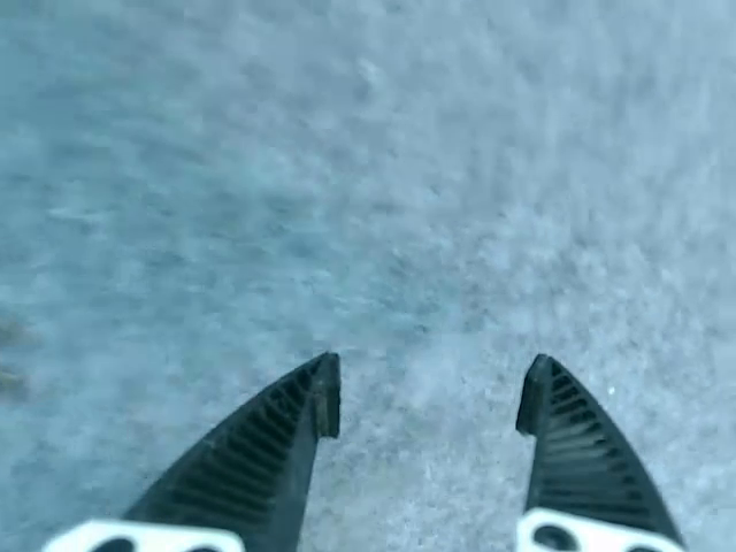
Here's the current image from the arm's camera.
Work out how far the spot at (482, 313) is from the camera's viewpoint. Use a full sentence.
From where the picture was taken, the spot at (482, 313) is about 140 mm away.
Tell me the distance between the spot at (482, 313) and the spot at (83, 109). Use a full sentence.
As the crow flies, the spot at (482, 313) to the spot at (83, 109) is 108 mm.
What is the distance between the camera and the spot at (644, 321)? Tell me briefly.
The scene depth at the spot at (644, 321) is 145 mm.
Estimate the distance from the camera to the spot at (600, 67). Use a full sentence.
From the viewpoint of this photo, the spot at (600, 67) is 131 mm away.
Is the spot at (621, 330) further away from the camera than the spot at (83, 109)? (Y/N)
Y
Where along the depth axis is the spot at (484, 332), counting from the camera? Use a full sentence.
The distance between the lens and the spot at (484, 332) is 141 mm.
